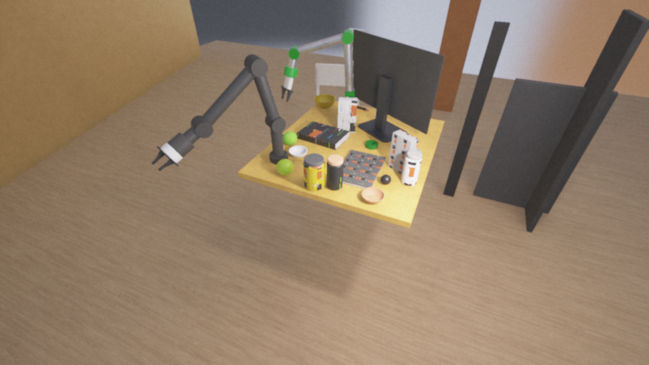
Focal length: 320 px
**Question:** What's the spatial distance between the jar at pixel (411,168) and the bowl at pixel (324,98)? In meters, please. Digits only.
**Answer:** 0.88

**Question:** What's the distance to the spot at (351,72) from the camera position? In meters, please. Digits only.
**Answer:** 1.52

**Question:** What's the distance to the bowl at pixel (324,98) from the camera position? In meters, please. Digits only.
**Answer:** 1.89

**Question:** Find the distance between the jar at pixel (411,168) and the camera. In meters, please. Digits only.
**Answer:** 1.21

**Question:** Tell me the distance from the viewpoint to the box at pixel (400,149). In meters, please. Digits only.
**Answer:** 1.28

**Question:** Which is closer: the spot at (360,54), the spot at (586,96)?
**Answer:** spot at (360,54)

